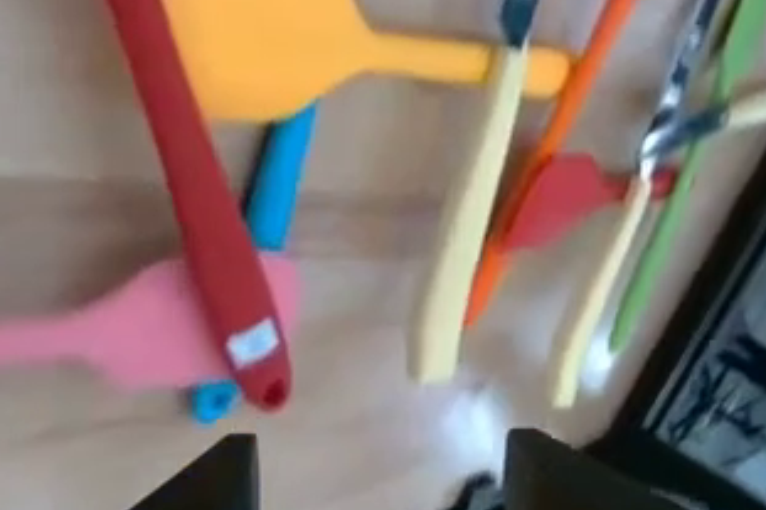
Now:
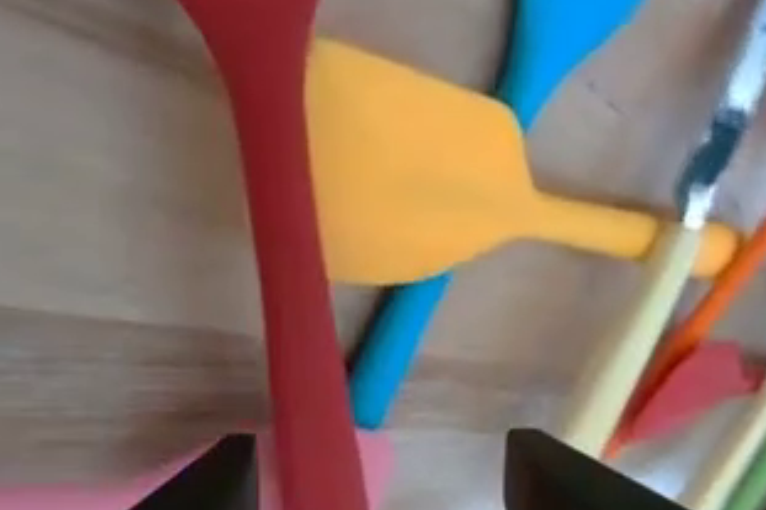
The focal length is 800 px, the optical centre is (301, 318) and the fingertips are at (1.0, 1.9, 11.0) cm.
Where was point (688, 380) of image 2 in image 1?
[550, 192]
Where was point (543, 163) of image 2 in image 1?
[373, 5]
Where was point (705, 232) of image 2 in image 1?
[530, 57]
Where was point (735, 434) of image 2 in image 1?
[608, 244]
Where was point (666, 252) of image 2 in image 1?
[499, 77]
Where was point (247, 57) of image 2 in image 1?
out of view
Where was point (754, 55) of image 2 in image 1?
out of view
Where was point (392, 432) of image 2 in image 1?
[295, 261]
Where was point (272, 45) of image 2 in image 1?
out of view
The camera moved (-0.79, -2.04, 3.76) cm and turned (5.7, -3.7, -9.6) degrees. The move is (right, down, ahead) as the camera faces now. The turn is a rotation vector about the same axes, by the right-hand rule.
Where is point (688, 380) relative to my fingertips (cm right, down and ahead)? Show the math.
In image 1: (550, 192)
Lens distortion: small
With the camera's turn undone = (550, 192) rotated by (-5.7, 3.7, 9.6) degrees = (617, 318)
Shift in x = 617 - 688 = -71 px
Pixels from centre = 617 - 301 = 316 px
Depth = (focal length · move right - pixels from centre · move ahead) / shift = (800 · (-0.79) - 316 · 3.76) / (-71) = (-632 - 1188.16) / (-71) = -1820.16 / (-71) = 25.6 cm
Right of the camera = (x - centre x) · depth / focal length = (688 - 301) · 25.6 / 800 = 12.4 cm
Down from the camera = (y - centre y) · depth / focal length = (380 - 318) · 25.6 / 800 = 2.0 cm
From the fingertips = (right, down, depth) - fingertips = (12.4, 2.0, 25.6) - (1.0, 1.9, 11.0) = (11.4, 0.1, 14.6) cm
Between the fingers? no
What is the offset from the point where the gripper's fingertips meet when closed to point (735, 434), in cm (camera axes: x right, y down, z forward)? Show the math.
In image 1: (608, 244)
Lens distortion: small
With the camera's turn undone = (608, 244) rotated by (-5.7, 3.7, 9.6) degrees = (670, 380)
Shift in x = 670 - 735 = -65 px
Pixels from centre = 670 - 301 = 369 px
Depth = (focal length · move right - pixels from centre · move ahead) / shift = (800 · (-0.79) - 369 · 3.76) / (-65) = (-632 - 1387.44) / (-65) = -2019.44 / (-65) = 31.1 cm
Right of the camera ≈ 17.0 cm
Down from the camera ≈ 4.6 cm
From the fingertips = (right, down, depth) - fingertips = (17.0, 4.6, 31.1) - (1.0, 1.9, 11.0) = (16.0, 2.7, 20.1) cm
Between the fingers? no
